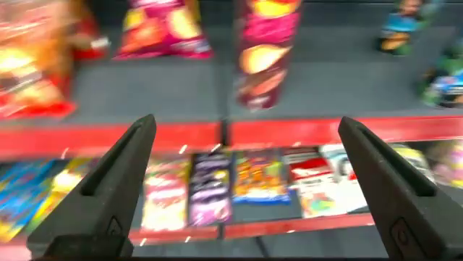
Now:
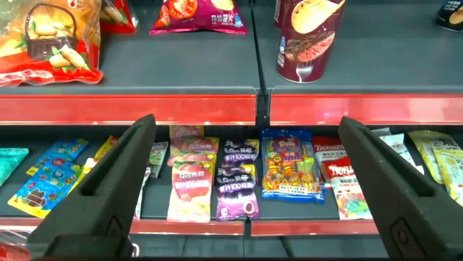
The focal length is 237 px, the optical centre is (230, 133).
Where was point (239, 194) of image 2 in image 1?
[213, 200]
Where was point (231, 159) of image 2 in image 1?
[204, 167]
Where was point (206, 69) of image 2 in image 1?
[174, 98]
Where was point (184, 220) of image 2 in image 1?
[158, 229]
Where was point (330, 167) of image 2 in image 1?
[294, 170]
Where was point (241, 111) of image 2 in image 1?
[206, 137]
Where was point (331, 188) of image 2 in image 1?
[296, 190]
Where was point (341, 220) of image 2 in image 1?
[304, 218]
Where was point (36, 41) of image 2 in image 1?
[4, 76]
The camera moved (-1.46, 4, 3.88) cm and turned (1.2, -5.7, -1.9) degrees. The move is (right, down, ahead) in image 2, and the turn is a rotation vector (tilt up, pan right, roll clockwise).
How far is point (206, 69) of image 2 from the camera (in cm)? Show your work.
Match in image 1: (174, 98)
Lens distortion: small
Corrected for the turn = (174, 98) rotated by (-1.2, 5.7, 1.9) degrees = (200, 102)
Disparity in y = 102 - 69 = 33 px
Pixels from centre = 102 - 133 = -31 px
Depth = (focal length * move down - pixels from centre * move ahead) / disparity = (237 * 4 - (-31) * 3.88) / 33 = (948 - (-120.28)) / 33 = 1068.28 / 33 = 32.4 cm
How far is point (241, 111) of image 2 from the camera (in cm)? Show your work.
Match in image 1: (206, 137)
Lens distortion: small
Corrected for the turn = (206, 137) rotated by (-1.2, 5.7, 1.9) degrees = (229, 142)
Disparity in y = 142 - 111 = 31 px
Pixels from centre = 142 - 133 = 9 px
Depth = (focal length * move down - pixels from centre * move ahead) / disparity = (237 * 4 - 9 * 3.88) / 31 = (948 - 34.92) / 31 = 913.08 / 31 = 29.5 cm
